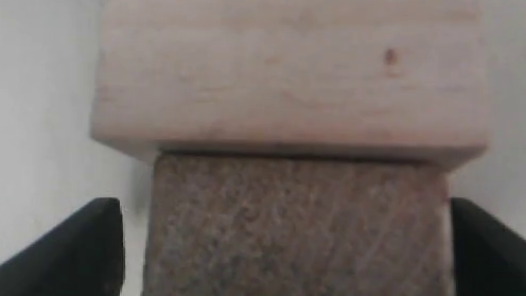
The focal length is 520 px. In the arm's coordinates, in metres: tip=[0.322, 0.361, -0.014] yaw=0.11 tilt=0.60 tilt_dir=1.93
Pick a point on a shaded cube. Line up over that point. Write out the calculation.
Shaded cube: pixel (292, 272)
Where the gripper would land: (286, 239)
Error right in the image ≈ 0.007 m
Error up in the image ≈ -0.002 m
Image right, in the arm's axes = (cos(yaw), sin(yaw)) = (cos(0.11), sin(0.11)) = (0.994, 0.110)
Image up, in the arm's axes = (-sin(yaw), cos(yaw)) = (-0.110, 0.994)
Move = error right × image right + error up × image up = 0.007 × (0.994, 0.110) + (-0.002) × (-0.110, 0.994) = (0.007, -0.001) m
New position = tip + move = (0.322, 0.361) + (0.007, -0.001) = (0.329, 0.360) m
Length of the move = √(0.007² + (-0.001)²) = 0.007 m
Lined up before the move (within 0.02 m)? 0.007 < 0.02, so yes
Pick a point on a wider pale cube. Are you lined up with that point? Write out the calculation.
Wider pale cube: pixel (292, 17)
Where the gripper would land: (286, 239)
Error right in the image ≈ 0.007 m
Error up in the image ≈ 0.032 m
Image right, in the arm's axes = (cos(yaw), sin(yaw)) = (cos(0.11), sin(0.11)) = (0.994, 0.110)
Image up, in the arm's axes = (-sin(yaw), cos(yaw)) = (-0.110, 0.994)
Move = error right × image right + error up × image up = 0.007 × (0.994, 0.110) + 0.032 × (-0.110, 0.994) = (0.003, 0.033) m
New position = tip + move = (0.322, 0.361) + (0.003, 0.033) = (0.325, 0.394) m
Length of the move = √(0.003² + 0.033²) = 0.033 m
Lined up (within 0.02 m)? 0.033 ≥ 0.02, so no
